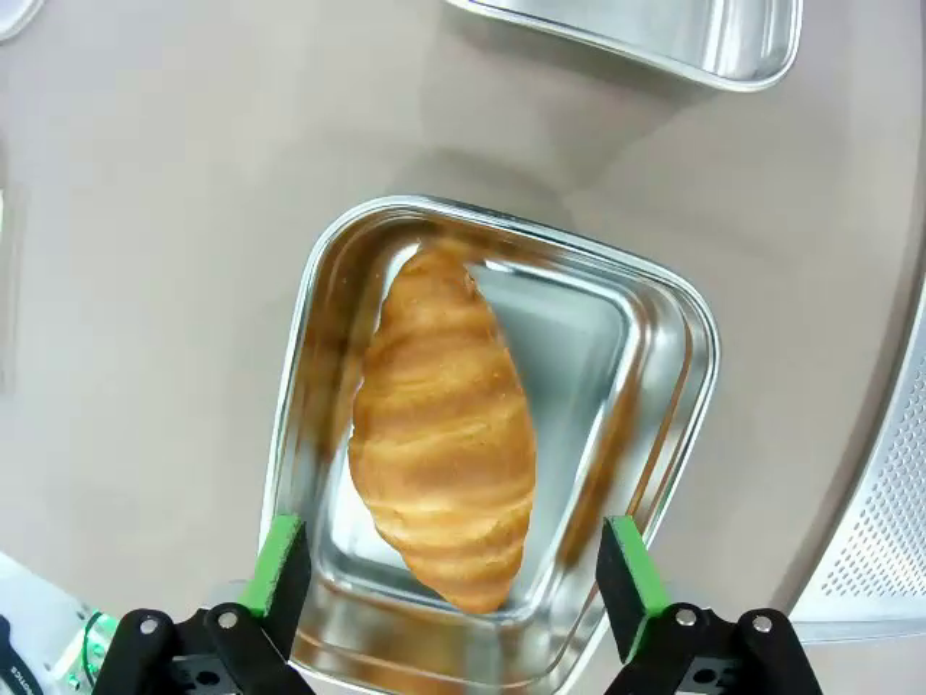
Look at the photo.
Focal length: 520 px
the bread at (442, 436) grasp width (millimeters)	63
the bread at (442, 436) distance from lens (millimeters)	169
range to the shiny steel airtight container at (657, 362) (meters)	0.18
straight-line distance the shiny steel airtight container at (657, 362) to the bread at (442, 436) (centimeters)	8
